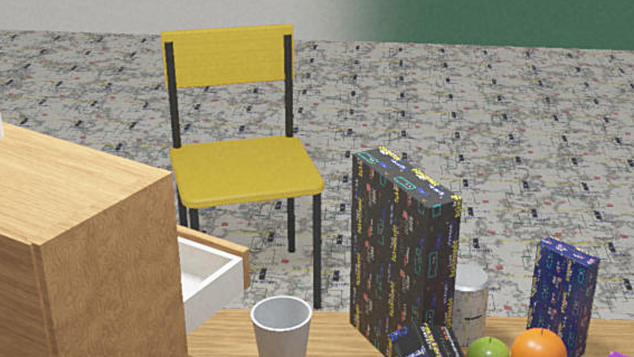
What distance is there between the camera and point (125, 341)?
3.160 ft

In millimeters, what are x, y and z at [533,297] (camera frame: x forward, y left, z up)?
(1351, -333, -182)

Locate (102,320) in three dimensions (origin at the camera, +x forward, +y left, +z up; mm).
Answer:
(923, 216, -144)

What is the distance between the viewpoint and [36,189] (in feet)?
3.043

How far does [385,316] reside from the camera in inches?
51.93

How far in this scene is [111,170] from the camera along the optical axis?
3.174ft

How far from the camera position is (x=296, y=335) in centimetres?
124.8

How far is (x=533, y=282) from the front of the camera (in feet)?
4.405

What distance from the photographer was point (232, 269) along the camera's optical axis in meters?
1.157

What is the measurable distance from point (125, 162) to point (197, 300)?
215 millimetres

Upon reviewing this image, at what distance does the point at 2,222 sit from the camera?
0.867 metres
